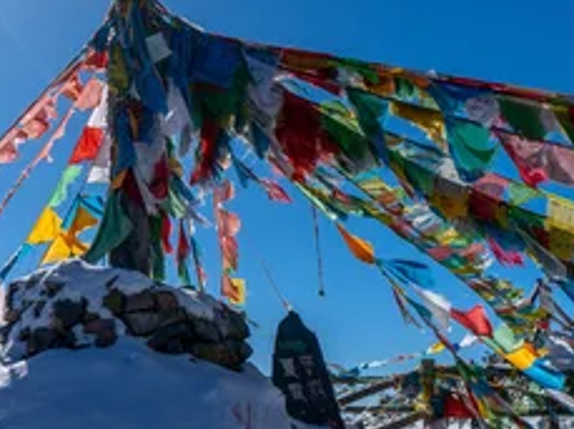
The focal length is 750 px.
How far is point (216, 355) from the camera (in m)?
4.953
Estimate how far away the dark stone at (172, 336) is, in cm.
490.6
